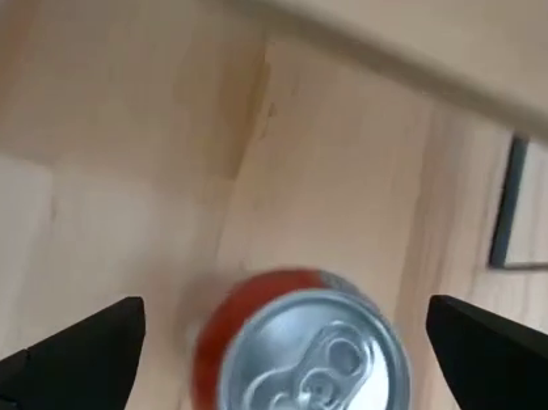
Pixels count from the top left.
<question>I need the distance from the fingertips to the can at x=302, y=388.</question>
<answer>2.2 cm</answer>
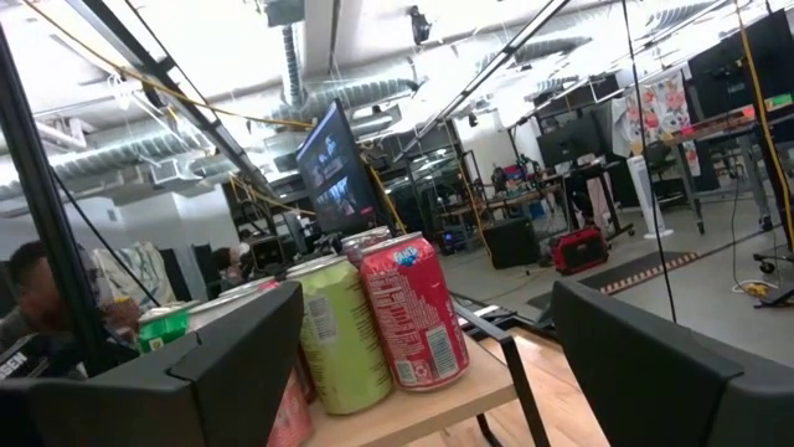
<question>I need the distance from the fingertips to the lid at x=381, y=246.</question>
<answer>21.8 cm</answer>
